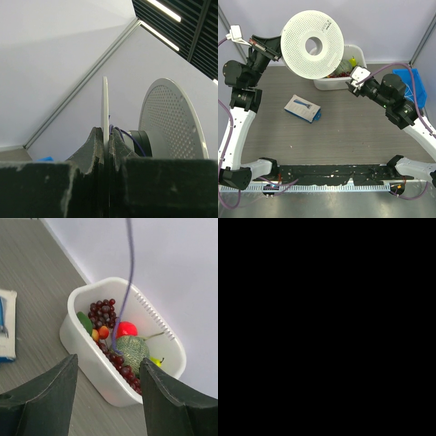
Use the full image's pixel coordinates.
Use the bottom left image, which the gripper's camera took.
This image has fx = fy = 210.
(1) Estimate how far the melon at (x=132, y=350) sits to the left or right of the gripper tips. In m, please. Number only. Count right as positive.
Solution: 0.056
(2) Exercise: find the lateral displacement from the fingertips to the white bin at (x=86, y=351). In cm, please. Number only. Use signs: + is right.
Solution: -5.7
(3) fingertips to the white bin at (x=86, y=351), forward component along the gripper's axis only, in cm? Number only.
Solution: 20.4
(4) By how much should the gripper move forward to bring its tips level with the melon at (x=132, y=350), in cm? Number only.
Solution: 24.1
